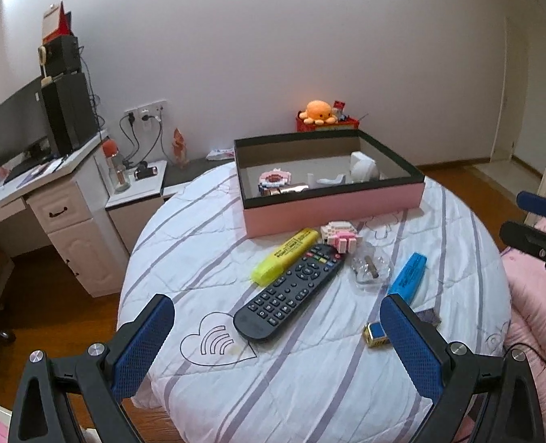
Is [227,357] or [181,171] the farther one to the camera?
[181,171]

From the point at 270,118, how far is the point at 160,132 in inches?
24.94

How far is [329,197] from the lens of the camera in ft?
1.044

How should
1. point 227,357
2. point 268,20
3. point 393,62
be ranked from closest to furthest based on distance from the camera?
point 227,357 → point 268,20 → point 393,62

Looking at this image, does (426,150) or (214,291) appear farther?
(426,150)

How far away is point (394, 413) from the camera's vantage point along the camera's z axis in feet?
0.450

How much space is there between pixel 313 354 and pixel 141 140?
4.576 ft

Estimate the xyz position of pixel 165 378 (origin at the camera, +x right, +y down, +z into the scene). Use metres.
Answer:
(-0.098, 0.142, 0.178)

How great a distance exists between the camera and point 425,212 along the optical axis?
1.137ft

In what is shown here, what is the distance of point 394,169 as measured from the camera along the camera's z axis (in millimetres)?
409

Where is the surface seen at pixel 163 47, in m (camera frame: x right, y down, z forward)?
(-0.565, -0.900, 0.960)

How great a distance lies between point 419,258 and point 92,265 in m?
1.267

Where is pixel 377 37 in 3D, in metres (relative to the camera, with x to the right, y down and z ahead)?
(0.675, -1.205, 1.195)

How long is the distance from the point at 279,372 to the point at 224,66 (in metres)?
1.368

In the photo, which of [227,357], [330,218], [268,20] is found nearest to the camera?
[227,357]

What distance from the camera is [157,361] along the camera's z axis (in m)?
0.190

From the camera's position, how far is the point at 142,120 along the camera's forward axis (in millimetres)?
1144

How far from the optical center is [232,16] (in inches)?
38.02

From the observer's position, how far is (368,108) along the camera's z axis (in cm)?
149.6

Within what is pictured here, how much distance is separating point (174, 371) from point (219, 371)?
1.69 inches

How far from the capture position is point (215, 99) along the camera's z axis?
4.010 feet

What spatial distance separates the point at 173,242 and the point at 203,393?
0.212 meters

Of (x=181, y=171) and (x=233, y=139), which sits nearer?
(x=181, y=171)
